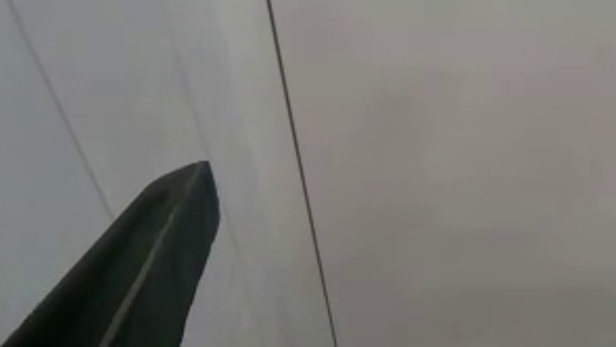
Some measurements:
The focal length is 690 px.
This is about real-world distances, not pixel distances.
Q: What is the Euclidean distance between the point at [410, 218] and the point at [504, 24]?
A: 19.8 cm.
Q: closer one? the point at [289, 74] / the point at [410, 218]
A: The point at [289, 74].
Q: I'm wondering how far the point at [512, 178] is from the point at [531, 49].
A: 12.1 cm.
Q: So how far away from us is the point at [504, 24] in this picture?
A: 44.6 cm.
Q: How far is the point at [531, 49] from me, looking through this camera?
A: 45.6 cm.
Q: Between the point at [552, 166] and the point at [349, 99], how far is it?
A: 16.9 cm.
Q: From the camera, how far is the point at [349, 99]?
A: 50.8 cm.
